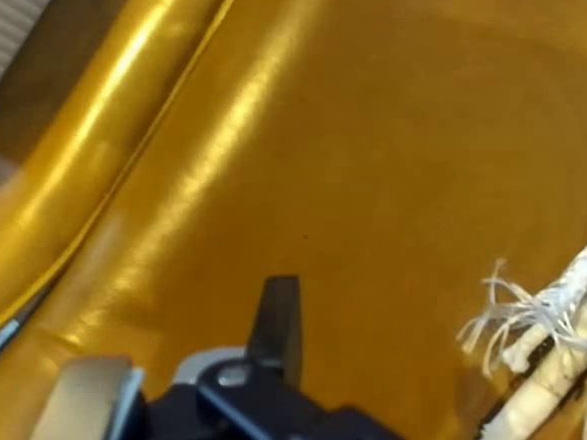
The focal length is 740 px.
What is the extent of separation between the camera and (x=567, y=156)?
0.28 metres

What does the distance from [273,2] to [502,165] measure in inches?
4.67

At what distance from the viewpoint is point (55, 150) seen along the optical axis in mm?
322

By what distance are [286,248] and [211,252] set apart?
31 mm

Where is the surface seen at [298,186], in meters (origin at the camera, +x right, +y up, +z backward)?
(0.002, 0.014, -0.300)

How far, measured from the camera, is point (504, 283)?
10.79 inches

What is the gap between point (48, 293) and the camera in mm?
315

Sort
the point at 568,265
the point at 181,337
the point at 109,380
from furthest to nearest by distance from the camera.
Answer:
the point at 181,337 → the point at 568,265 → the point at 109,380

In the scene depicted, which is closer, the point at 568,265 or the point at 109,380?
the point at 109,380

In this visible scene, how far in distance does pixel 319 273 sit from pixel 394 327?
37mm

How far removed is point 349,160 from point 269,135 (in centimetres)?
3.5

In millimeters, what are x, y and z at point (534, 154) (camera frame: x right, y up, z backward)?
(94, 26, -279)

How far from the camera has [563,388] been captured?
25.9 cm

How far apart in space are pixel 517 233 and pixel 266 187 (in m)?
0.10

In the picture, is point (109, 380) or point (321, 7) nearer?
point (109, 380)

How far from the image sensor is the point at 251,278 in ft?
0.98

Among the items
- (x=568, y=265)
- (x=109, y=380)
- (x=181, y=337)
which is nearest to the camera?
(x=109, y=380)

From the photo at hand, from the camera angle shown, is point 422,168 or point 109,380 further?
point 422,168

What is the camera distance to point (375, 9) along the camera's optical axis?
0.996ft

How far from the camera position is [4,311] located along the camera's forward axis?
12.07 inches

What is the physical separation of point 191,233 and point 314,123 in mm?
67

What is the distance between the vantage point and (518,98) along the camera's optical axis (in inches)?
11.18

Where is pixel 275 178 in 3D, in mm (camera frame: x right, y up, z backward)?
(-7, 17, -303)
